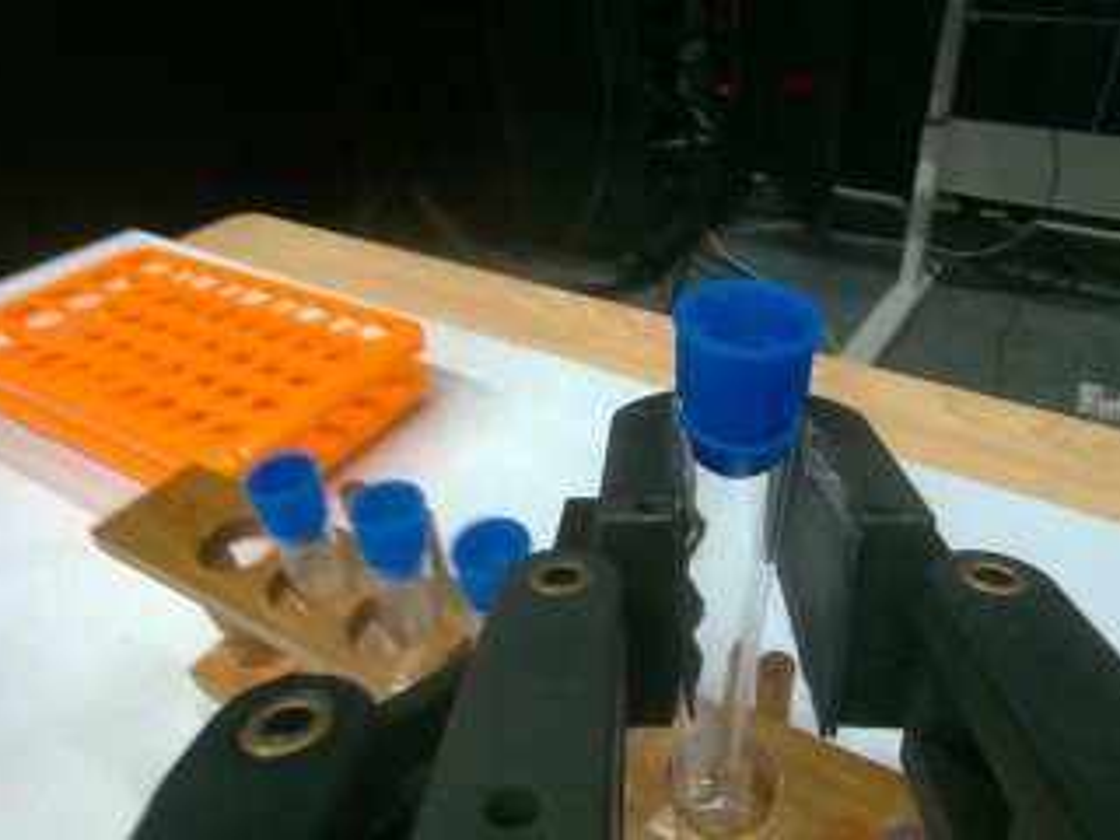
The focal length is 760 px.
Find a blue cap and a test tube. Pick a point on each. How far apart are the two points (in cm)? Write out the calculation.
Blue cap: at (747, 323), depth ≈ 7.5 cm
Test tube: at (285, 481), depth ≈ 17.9 cm
Difference across the image ≈ 10.0 cm
Depth difference = 17.9 − 7.5 = 10.4 cm
Total distance = √(difference across the image² + depth difference²) = √(10.0² + 10.4²) = 14.4 cm
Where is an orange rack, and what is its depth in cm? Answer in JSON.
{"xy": [169, 358], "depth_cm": 36.7}
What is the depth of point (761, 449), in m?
0.074
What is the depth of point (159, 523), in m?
0.222
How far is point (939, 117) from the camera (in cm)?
147.6
